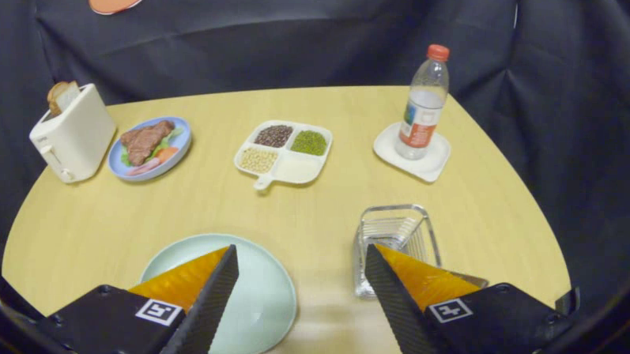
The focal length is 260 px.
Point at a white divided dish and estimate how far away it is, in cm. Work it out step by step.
Position in the image: (293, 167)
Opposite edges: (234, 159), (331, 146)
Size in the image = sqrt((331 - 234)**2 + (159 - 146)**2) = 98 px
Physical size ~ 17.5 cm
Distance = focal length * physical size / size in the image = 260 * 17.5 / 98 = 46.4 cm
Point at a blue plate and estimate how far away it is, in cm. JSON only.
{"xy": [178, 156], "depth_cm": 43.0}
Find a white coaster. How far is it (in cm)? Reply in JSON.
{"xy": [420, 163], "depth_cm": 42.6}
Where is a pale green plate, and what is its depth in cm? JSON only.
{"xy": [262, 302], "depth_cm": 23.3}
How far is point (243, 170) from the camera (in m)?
0.411
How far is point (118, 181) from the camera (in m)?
0.404
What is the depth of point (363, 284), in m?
0.237
